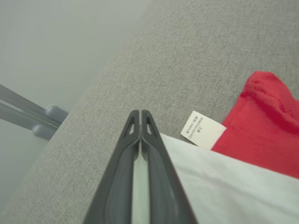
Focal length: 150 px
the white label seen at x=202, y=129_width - 3.1cm
